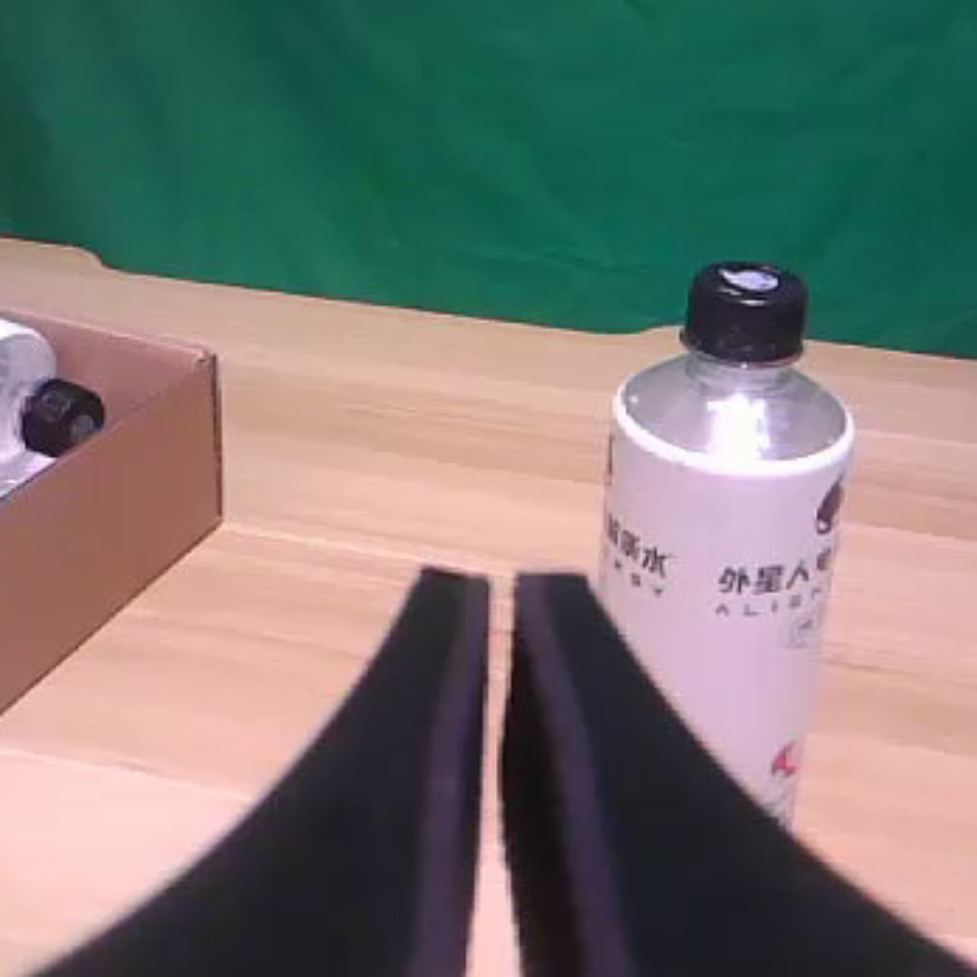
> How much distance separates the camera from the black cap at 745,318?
Maybe 13.6 in.
